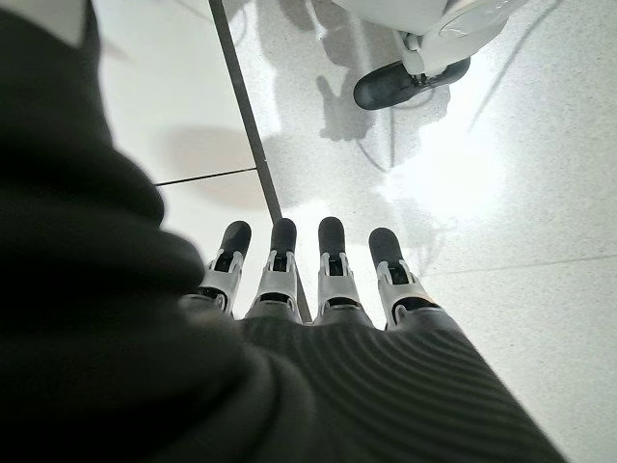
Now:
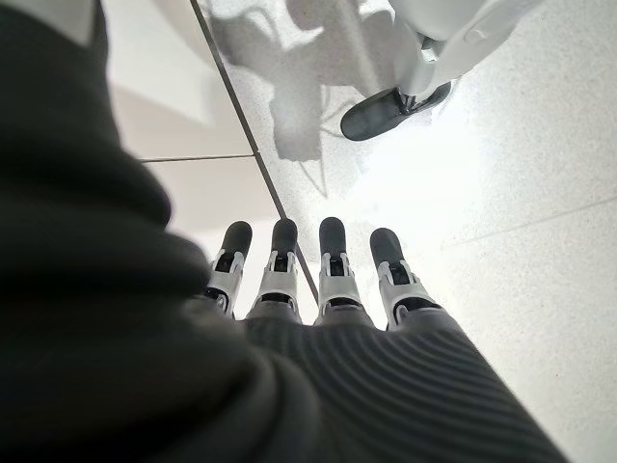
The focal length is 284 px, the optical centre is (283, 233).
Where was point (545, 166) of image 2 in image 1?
[532, 215]
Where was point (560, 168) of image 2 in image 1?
[548, 219]
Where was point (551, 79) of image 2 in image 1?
[552, 132]
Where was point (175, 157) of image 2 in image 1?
[180, 180]
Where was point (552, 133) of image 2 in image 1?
[545, 185]
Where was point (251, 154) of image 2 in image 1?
[253, 167]
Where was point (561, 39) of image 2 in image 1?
[569, 93]
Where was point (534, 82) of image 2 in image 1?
[534, 133]
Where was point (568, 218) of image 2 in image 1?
[549, 268]
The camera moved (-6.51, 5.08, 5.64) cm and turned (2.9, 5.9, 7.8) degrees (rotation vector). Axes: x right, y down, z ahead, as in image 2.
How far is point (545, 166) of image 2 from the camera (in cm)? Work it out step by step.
Match in image 1: (532, 215)
Lens distortion: small
With the camera's turn undone = (532, 215) rotated by (-2.9, -5.9, -7.8) degrees = (480, 201)
Parallax in x = 480 - 545 = -65 px
Pixels from centre = 480 - 283 = 197 px
Depth = (focal length * move right - pixels from centre * move ahead) / parallax = (284 * (-6.51) - 197 * 5.64) / (-65) = (-1848.84 - 1111.08) / (-65) = -2959.92 / (-65) = 45.5 cm
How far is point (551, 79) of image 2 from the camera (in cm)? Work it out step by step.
Match in image 1: (552, 132)
Lens distortion: too large to triangulate
Depth: about 42.5 cm
